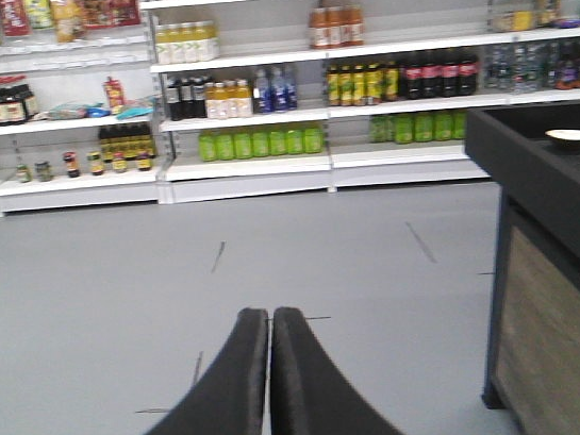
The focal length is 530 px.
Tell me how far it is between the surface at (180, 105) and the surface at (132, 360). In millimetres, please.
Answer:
about 1634 mm
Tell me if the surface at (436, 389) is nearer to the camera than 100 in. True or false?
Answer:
true
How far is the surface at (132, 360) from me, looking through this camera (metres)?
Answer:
about 1.646 m
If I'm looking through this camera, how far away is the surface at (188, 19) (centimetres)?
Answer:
about 288.1 cm
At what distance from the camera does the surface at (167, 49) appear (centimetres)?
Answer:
about 266.9 cm
